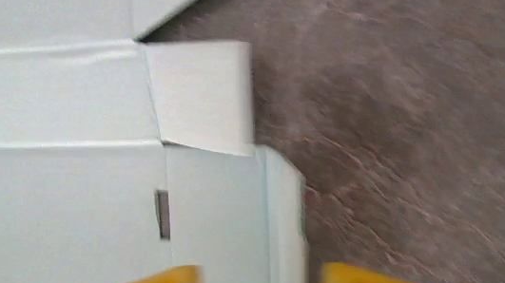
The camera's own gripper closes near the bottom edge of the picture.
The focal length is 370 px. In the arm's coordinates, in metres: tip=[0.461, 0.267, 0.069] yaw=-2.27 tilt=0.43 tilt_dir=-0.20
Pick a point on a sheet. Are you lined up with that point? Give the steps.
Sheet: pixel (280, 238)
Spot straight below the gripper: (287, 226)
Gap right in the image ~ -0.003 m
Gap up in the image ~ -0.005 m
Image right, in the arm's axes = (cos(yaw), sin(yaw)) = (cos(-2.27), sin(-2.27)) = (-0.644, -0.765)
Image up, in the arm's axes = (-sin(yaw), cos(yaw)) = (0.765, -0.644)
Move = gap right * image right + gap up * image up = -0.003 * (-0.644, -0.765) + (-0.005) * (0.765, -0.644) = (-0.002, 0.006) m
Goal = tip + move = (0.461, 0.267) + (-0.002, 0.006) = (0.459, 0.273) m
Length of the move = sqrt((-0.002)**2 + 0.006**2) = 0.006 m
Lined up (within 0.02 m)? 0.006 < 0.02, so yes
